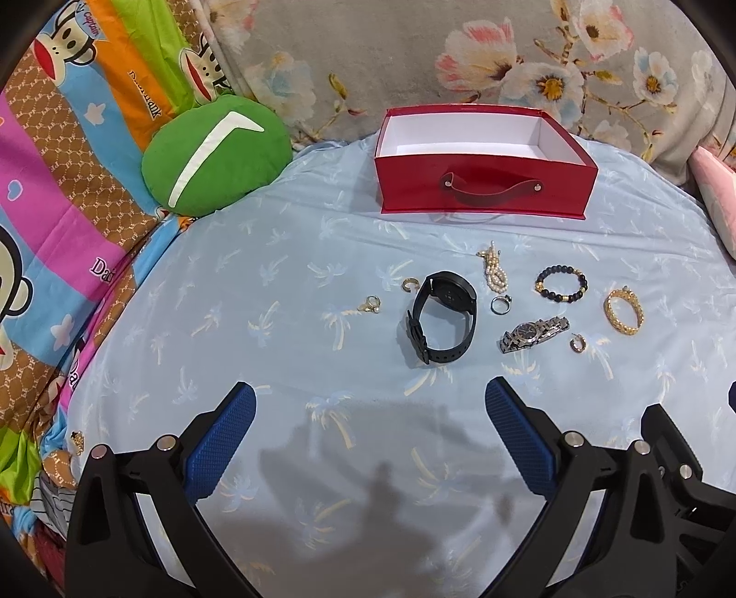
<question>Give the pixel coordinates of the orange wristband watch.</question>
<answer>no orange wristband watch in view</answer>
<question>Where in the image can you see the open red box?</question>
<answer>x=485, y=186</answer>
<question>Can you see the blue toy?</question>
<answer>no</answer>
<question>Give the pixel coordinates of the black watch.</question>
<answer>x=442, y=318</answer>
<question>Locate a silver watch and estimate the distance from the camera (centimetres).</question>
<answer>x=534, y=334, 22.8 cm</answer>
